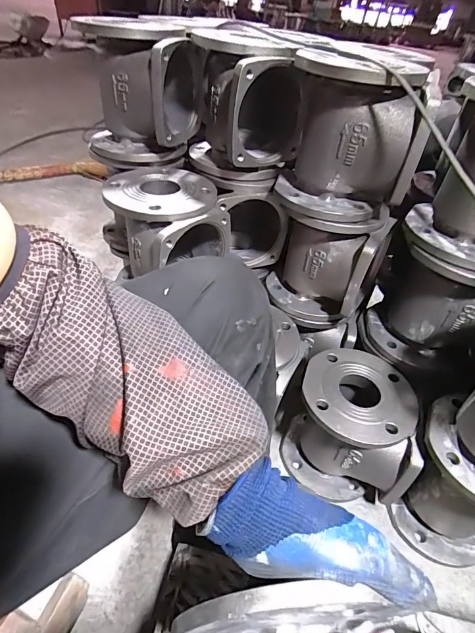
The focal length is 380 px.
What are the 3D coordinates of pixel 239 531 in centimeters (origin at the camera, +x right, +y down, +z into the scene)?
(0.1, 13.4, 23.7)

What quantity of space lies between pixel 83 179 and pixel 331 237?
4.156 ft

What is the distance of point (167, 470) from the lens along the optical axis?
0.246m

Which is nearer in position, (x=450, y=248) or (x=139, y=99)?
(x=450, y=248)

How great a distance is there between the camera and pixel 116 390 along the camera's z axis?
0.805ft

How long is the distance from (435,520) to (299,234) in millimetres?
517

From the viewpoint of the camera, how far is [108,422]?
0.249 metres

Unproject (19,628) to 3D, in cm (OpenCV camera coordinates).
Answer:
(-26.3, 37.6, 45.9)

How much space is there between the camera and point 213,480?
227 millimetres

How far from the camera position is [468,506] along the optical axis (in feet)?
1.753

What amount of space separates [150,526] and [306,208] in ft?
1.806

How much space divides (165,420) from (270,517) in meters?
0.088

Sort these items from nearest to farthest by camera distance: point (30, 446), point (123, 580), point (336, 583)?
point (336, 583) < point (30, 446) < point (123, 580)

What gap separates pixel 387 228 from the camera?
0.606 metres

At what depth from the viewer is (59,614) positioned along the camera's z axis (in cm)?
48.6

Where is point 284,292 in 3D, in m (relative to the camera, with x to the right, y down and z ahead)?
(0.091, -0.047, 0.738)

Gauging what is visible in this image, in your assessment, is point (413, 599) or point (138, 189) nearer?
point (413, 599)

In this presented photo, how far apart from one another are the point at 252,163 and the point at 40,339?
48.5cm

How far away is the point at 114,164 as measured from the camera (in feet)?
2.282

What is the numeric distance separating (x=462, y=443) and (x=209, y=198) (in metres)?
0.510

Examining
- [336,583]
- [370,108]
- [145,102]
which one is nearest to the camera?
[336,583]

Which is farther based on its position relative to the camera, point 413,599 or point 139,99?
point 139,99

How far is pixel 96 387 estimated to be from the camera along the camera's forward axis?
244 mm
